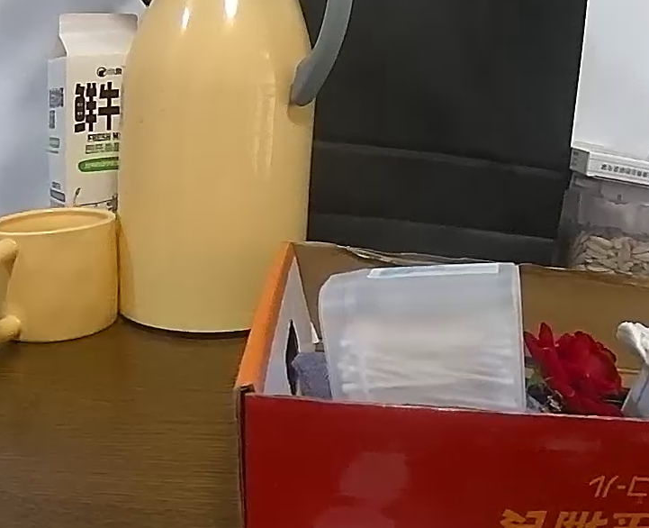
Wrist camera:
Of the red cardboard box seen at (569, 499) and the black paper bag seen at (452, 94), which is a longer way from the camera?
The black paper bag.
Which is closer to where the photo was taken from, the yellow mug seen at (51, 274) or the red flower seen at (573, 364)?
The red flower.
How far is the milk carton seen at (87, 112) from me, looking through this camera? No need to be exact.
51 centimetres.
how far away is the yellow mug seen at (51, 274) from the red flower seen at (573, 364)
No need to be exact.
33 centimetres.
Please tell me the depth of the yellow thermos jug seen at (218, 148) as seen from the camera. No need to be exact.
43 centimetres.
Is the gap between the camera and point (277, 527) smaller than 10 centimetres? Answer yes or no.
No.
